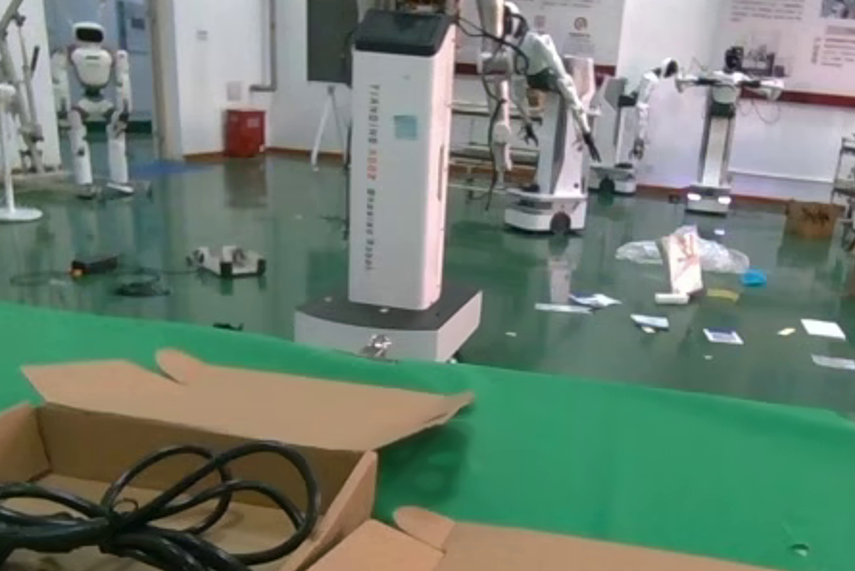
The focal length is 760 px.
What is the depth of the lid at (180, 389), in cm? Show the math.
True size ≈ 31.2 cm
Edges: (24, 367), (434, 426)
Apparent size = √((434 - 24)² + (426 - 367)²) = 414 px
Depth = focal length × true size / apparent size = 760 × 31.2 / 414 = 57.3 cm
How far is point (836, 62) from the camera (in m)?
6.587
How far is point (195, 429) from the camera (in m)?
0.503
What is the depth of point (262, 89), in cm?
721.4
